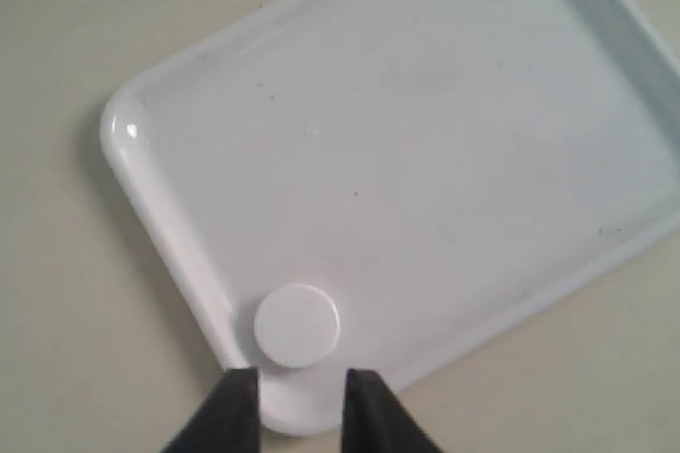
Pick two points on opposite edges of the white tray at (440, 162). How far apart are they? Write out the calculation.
Real span ≈ 26.3 cm
Edge pixels: (178, 283), (645, 24)
Span in pixels = sqrt((645 - 178)^2 + (283 - 24)^2) = 534 px
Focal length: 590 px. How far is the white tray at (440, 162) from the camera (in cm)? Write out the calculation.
Depth = focal length * real span / span in pixels = 590 * 26.3 / 534 = 29.1 cm
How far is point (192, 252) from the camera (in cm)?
28.5
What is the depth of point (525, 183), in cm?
28.4
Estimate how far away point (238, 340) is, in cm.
27.7
